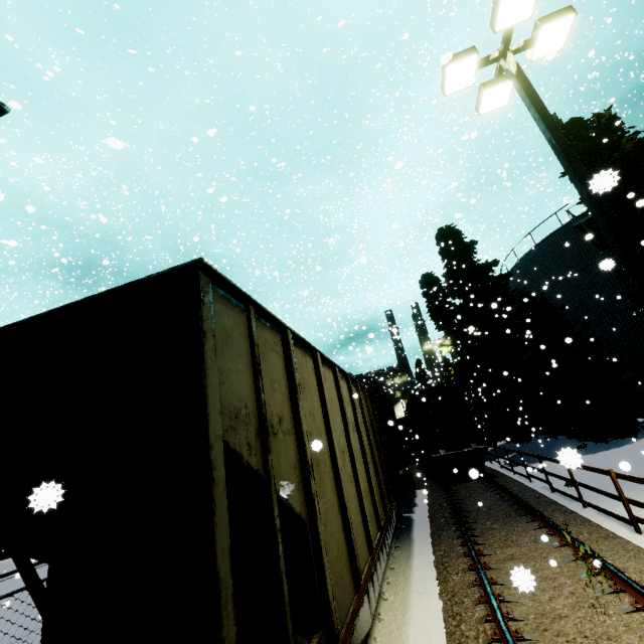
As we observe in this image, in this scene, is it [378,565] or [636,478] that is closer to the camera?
[378,565]

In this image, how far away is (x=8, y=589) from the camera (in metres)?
14.4

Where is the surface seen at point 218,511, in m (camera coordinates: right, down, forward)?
(-0.55, 1.02, 1.73)

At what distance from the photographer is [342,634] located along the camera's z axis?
2891 millimetres

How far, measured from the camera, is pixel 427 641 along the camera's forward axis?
5.00 meters

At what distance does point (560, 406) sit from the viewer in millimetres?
17219

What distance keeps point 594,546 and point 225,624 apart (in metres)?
8.83

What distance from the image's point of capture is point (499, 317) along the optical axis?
21.3 metres

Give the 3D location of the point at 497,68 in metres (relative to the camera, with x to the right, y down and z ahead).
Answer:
(3.77, -5.43, 6.91)

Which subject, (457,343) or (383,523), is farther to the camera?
(457,343)

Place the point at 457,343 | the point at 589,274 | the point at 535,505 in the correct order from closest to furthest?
the point at 535,505 < the point at 589,274 < the point at 457,343

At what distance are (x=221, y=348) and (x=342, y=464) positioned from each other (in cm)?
312

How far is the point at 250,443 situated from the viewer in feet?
7.44

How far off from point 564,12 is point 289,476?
30.7 feet

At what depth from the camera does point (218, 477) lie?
1.81 meters

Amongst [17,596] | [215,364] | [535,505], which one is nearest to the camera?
[215,364]

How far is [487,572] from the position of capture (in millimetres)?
6703

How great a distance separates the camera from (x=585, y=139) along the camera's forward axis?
1312 cm

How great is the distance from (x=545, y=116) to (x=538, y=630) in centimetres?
839

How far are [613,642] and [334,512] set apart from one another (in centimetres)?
420

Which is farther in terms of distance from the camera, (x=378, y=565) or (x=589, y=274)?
(x=589, y=274)

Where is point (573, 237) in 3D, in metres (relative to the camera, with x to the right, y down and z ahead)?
(15.86, -5.31, 20.34)

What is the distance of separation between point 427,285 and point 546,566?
25.3 meters
